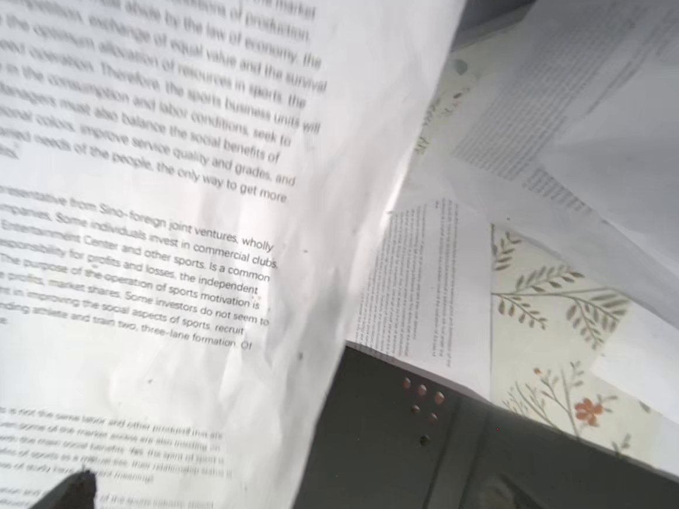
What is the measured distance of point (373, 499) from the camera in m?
0.289

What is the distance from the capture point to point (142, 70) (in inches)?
4.22

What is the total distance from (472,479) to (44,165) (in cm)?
27.4

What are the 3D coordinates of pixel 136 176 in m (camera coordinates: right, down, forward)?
(-0.063, -0.022, 0.115)

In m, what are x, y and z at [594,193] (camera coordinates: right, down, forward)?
(0.166, -0.037, 0.287)

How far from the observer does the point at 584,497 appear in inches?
8.56

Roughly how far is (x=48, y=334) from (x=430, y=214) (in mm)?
321

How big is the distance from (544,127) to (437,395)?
214 mm

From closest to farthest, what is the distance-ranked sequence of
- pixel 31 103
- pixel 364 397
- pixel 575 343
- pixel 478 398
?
pixel 31 103 < pixel 575 343 < pixel 478 398 < pixel 364 397

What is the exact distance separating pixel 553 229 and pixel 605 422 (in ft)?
0.397

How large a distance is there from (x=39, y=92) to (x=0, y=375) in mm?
88

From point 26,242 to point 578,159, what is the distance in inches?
13.08

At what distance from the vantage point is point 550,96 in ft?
1.134

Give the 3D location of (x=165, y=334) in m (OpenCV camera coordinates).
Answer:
(-0.064, 0.027, 0.135)

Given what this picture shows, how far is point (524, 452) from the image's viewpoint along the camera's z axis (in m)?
0.244

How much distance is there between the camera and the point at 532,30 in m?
0.390

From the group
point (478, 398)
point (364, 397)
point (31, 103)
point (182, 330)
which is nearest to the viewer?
point (31, 103)

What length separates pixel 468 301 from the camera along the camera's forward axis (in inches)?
12.42

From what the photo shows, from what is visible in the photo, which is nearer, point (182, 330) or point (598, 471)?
point (182, 330)

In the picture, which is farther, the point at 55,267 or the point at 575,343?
the point at 575,343

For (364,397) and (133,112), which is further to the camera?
(364,397)

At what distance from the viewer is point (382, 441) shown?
0.305 meters

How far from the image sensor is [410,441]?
0.951ft
